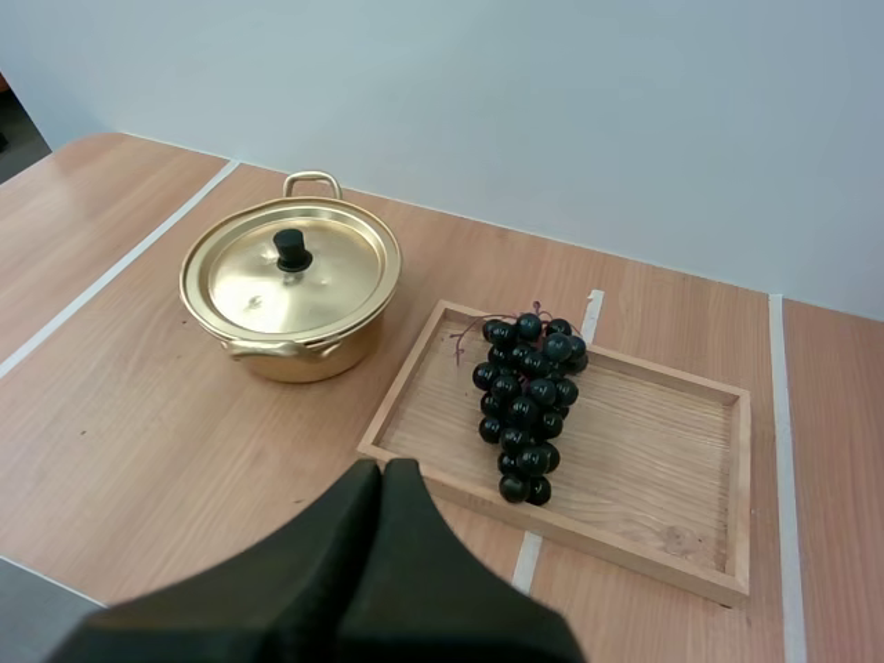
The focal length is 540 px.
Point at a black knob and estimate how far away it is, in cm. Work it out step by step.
Position in the image: (290, 252)
Opposite edges: (288, 228), (296, 273)
Size in pixels = sqrt((296 - 288)^2 + (273 - 228)^2) = 46 px
Real size: about 3.4 cm
Depth = focal length * real size / size in pixels = 540 * 3.4 / 46 = 39.9 cm
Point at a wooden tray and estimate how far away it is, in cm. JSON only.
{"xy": [649, 463], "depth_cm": 39.1}
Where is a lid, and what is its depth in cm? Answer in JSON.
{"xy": [254, 283], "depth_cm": 40.9}
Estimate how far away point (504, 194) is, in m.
0.550
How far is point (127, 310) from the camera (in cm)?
49.0
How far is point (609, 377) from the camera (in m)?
0.440
